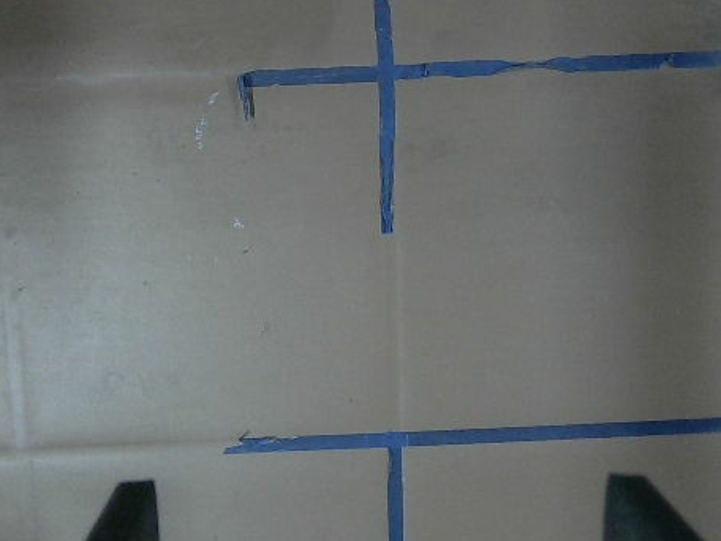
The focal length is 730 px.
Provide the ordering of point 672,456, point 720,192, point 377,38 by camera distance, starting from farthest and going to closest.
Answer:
1. point 672,456
2. point 720,192
3. point 377,38

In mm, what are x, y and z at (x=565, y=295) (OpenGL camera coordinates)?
(134, -16, -492)

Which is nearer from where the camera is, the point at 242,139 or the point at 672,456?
the point at 242,139

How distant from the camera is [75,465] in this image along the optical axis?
49.1 centimetres

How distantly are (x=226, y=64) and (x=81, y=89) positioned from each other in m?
0.093

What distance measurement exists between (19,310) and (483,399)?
31.1 centimetres

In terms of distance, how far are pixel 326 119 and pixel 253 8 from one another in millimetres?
82

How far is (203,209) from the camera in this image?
467 millimetres

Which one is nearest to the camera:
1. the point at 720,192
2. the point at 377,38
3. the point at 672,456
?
the point at 377,38

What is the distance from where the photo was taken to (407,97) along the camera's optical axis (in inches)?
18.23

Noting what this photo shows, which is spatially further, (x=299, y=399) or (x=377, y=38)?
(x=299, y=399)

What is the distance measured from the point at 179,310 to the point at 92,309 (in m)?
0.057

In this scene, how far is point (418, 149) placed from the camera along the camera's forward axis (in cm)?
46.9

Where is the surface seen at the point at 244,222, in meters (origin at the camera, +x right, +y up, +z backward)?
(-0.075, 0.031, -0.470)

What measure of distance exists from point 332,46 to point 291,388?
0.224 m

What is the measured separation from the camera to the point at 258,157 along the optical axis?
0.463m

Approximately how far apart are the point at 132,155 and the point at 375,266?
17.2 cm

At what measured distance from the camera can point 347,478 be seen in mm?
505

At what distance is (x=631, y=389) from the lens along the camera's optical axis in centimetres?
50.6

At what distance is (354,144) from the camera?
1.529 ft

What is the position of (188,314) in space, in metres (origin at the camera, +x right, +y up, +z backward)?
(-0.113, -0.029, -0.478)

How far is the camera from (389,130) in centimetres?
46.6

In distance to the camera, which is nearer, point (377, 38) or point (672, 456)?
point (377, 38)
